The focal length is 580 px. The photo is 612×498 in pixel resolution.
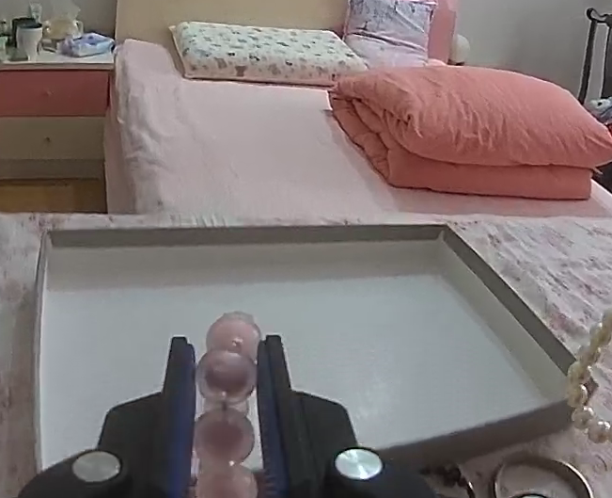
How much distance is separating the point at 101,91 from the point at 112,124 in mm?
198

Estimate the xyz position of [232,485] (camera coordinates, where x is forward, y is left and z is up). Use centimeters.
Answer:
(11.3, 1.4, -4.9)

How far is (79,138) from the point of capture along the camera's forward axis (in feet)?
6.277

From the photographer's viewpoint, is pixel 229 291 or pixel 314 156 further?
pixel 314 156

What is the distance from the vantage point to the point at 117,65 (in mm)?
1869

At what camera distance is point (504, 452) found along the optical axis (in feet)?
1.051

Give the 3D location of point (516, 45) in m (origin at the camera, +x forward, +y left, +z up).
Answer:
(2.743, -1.125, 1.027)

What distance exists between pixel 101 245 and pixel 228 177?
0.896 metres

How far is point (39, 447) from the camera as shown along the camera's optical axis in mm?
230

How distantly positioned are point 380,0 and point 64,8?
4.106 feet

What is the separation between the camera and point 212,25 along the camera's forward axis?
2.043 m

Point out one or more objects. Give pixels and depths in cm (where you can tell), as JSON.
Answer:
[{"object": "tray", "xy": [521, 326], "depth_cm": 40.3}, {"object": "thin silvery metal bangle", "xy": [544, 481]}]

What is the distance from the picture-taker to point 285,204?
121.2 cm

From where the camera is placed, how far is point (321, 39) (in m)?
2.102

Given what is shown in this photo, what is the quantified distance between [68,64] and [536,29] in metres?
2.322

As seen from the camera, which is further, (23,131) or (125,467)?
(23,131)

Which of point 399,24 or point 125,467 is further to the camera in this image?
point 399,24

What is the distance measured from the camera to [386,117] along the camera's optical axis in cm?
143.6
